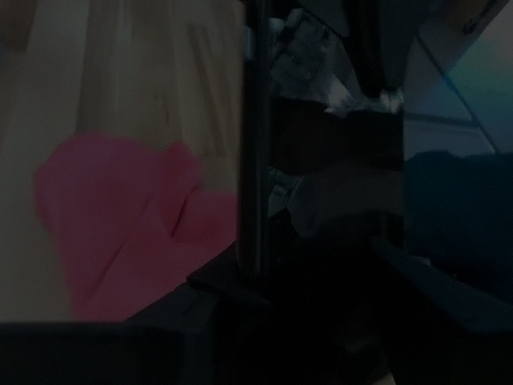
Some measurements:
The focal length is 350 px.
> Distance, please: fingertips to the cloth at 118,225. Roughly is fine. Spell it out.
eight inches
